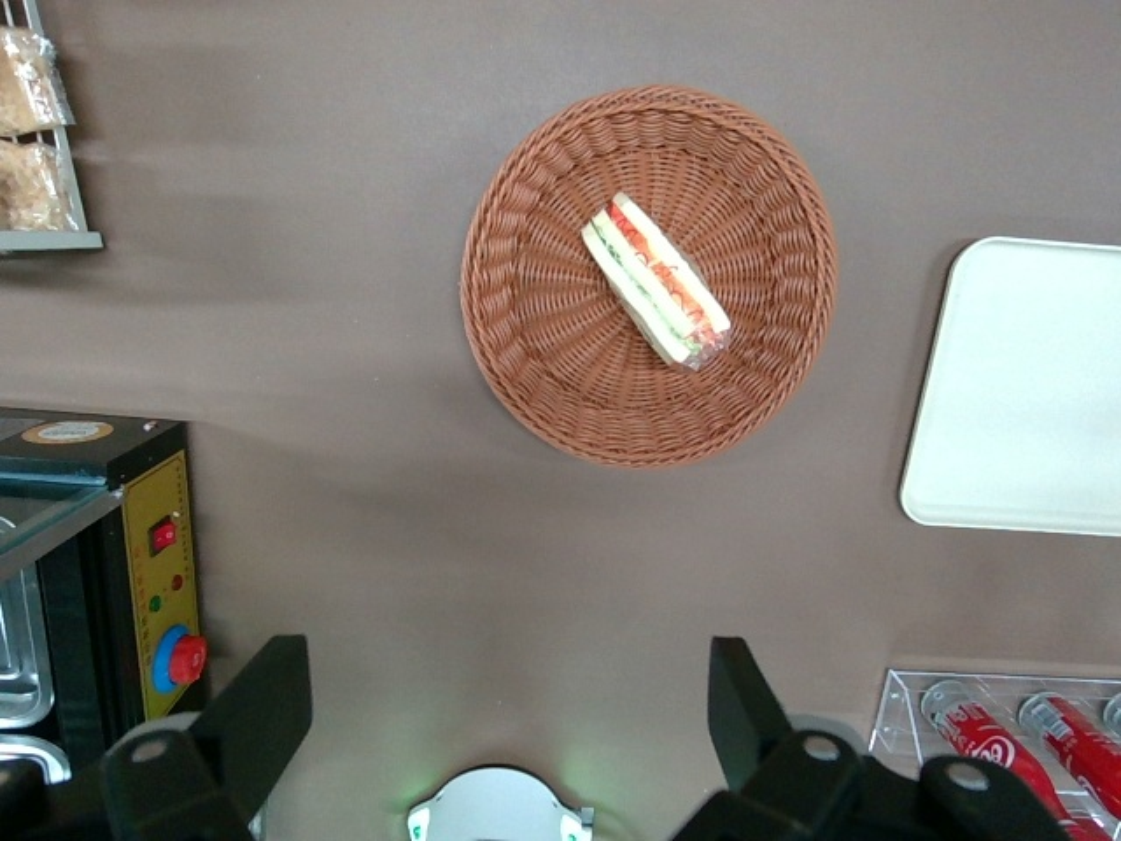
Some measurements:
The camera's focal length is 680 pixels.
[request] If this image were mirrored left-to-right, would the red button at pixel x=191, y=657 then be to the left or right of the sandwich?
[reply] right
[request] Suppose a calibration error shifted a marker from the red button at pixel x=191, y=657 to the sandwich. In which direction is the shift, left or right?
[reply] right
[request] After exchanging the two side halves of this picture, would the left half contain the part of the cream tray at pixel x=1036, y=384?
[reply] yes
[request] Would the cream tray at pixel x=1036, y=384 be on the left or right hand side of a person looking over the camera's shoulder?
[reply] right
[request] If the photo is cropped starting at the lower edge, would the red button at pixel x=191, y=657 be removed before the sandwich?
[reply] yes
